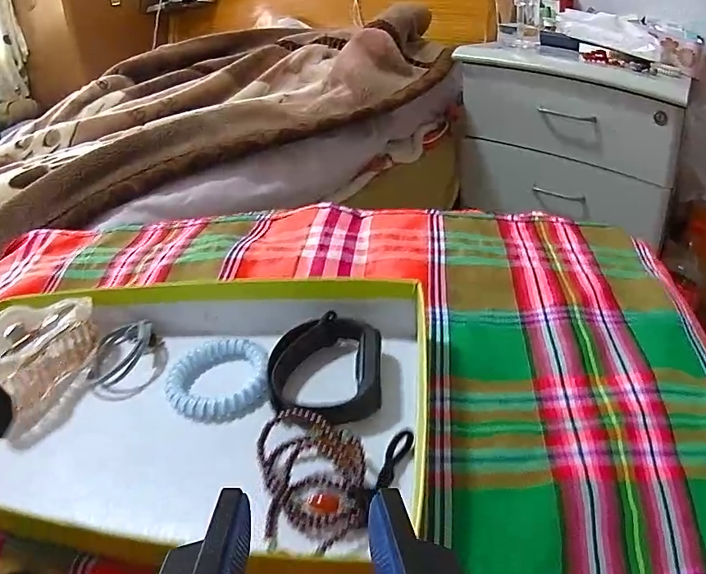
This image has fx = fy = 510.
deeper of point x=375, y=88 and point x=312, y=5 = point x=312, y=5
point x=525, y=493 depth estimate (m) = 0.181
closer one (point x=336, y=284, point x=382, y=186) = point x=336, y=284
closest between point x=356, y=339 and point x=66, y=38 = point x=356, y=339
